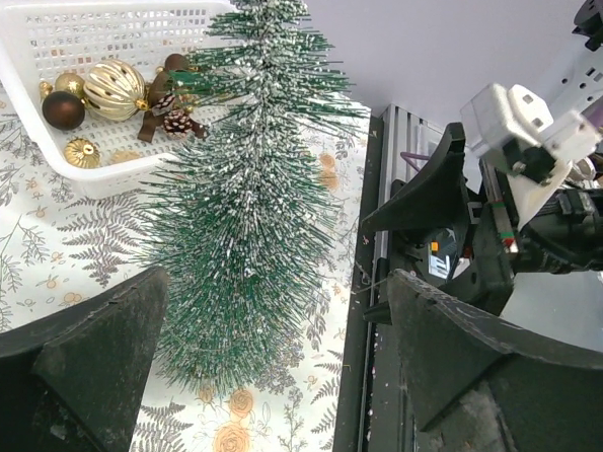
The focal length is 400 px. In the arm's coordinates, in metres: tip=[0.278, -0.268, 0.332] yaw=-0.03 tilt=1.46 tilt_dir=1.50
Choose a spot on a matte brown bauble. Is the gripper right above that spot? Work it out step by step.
Matte brown bauble: pixel (63, 109)
Where the gripper would land: (170, 411)
Offset right in the image ~ -0.186 m
Offset up in the image ~ 0.316 m
Image right, in the arm's axes = (cos(yaw), sin(yaw)) = (cos(-0.03), sin(-0.03)) = (1.000, -0.030)
Image up, in the arm's axes = (-sin(yaw), cos(yaw)) = (0.030, 1.000)
Move = offset right * image right + offset up * image up = -0.186 * (1.000, -0.030) + 0.316 * (0.030, 1.000) = (-0.177, 0.322) m
Target = tip + move = (0.278, -0.268) + (-0.177, 0.322) = (0.101, 0.054) m
Length of the move = sqrt((-0.177)**2 + 0.322**2) = 0.367 m
Lined up (within 0.02 m)? 0.367 >= 0.02, so no
